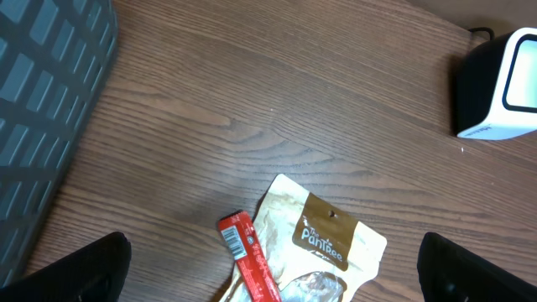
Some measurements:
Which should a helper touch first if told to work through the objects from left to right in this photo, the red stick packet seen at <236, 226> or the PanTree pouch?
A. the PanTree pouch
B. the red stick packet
B

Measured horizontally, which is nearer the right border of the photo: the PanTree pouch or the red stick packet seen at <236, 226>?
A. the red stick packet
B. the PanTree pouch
B

